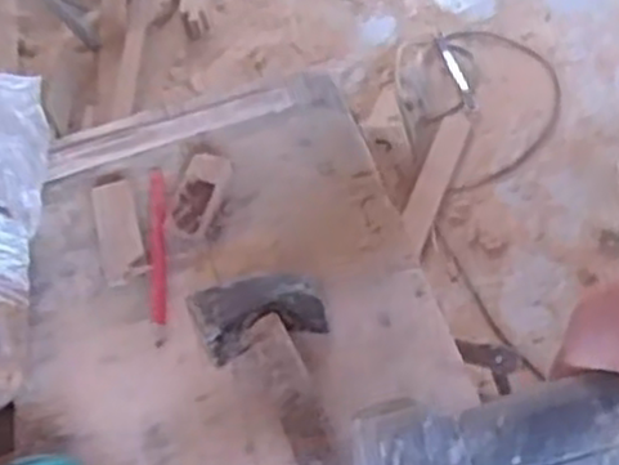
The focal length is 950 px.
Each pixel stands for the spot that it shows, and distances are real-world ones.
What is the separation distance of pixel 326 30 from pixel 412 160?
46.6cm

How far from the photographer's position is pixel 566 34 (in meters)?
1.937

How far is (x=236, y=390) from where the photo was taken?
662 millimetres

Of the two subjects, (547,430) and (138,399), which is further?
(138,399)

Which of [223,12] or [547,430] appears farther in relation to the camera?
[223,12]

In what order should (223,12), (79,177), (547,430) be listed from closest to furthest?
1. (547,430)
2. (79,177)
3. (223,12)

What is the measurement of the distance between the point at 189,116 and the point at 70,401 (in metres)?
0.274

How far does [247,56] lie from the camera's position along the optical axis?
2.021m

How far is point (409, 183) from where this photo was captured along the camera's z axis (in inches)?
65.73

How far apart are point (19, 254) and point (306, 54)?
1335 millimetres

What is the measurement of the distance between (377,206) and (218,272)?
0.135m

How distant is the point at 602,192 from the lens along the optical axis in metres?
1.631

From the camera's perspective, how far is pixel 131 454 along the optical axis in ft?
2.123

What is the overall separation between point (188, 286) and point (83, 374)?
0.317ft

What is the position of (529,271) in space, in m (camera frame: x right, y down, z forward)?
(0.367, 0.064, 1.551)

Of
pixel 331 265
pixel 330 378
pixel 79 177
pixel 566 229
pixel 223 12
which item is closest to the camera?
pixel 330 378

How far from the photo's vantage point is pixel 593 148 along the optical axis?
5.590 ft

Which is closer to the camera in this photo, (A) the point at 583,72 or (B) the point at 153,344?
(B) the point at 153,344

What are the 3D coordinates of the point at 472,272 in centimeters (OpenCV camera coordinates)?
(27.2, 6.6, 155.6)

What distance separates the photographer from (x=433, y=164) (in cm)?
169.6

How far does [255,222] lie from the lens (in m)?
0.760

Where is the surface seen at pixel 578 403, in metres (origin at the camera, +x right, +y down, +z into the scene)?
(0.106, 0.068, 0.362)

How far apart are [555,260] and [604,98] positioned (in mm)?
423
